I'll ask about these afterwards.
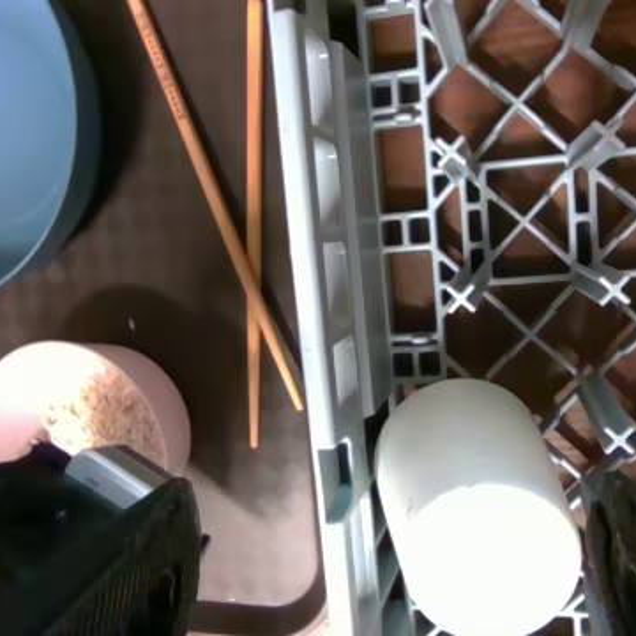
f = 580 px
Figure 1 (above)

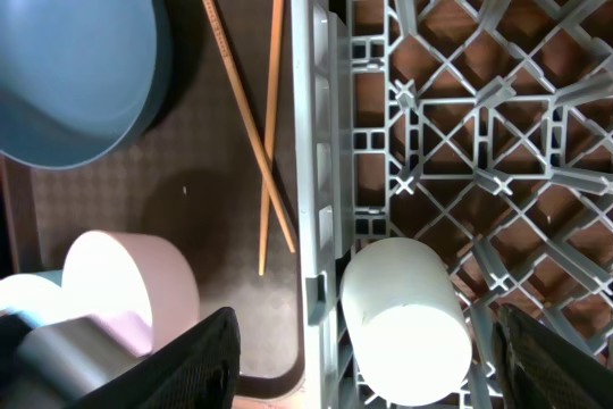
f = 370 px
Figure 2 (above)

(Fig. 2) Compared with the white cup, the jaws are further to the left in the image.
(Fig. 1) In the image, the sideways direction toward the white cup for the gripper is right.
